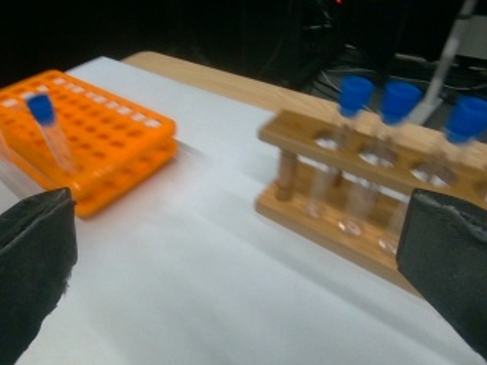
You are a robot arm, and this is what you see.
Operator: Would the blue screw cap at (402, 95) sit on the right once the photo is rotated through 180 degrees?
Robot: no
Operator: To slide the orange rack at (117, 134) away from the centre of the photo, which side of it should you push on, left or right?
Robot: right
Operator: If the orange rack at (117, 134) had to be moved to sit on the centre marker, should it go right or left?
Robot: right
